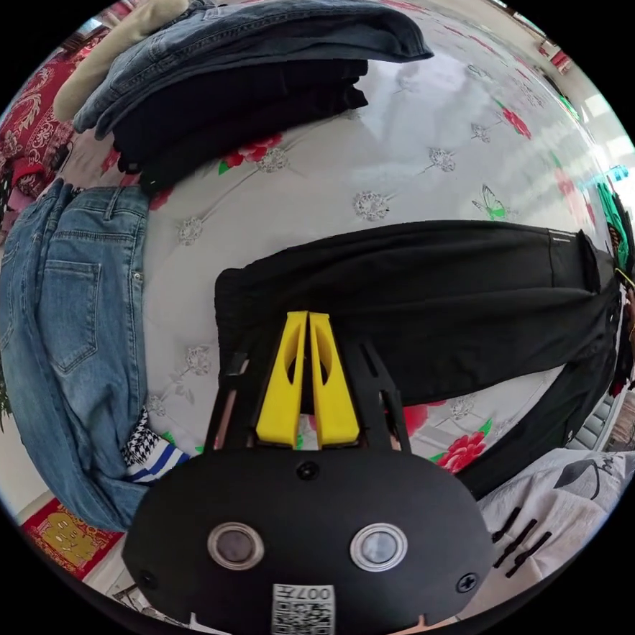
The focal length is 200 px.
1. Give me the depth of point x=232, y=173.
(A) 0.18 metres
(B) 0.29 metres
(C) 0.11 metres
A
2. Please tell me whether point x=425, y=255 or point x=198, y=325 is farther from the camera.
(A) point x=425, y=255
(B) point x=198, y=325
B
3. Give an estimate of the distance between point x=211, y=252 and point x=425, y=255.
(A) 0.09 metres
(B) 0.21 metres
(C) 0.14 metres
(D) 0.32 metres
B
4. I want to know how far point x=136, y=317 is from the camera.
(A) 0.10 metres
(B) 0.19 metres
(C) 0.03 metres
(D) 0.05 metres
B
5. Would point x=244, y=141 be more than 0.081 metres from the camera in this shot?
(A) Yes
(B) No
A
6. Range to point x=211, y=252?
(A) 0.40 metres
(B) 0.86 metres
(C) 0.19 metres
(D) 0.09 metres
C
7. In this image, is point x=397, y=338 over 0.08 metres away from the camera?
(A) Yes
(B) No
A
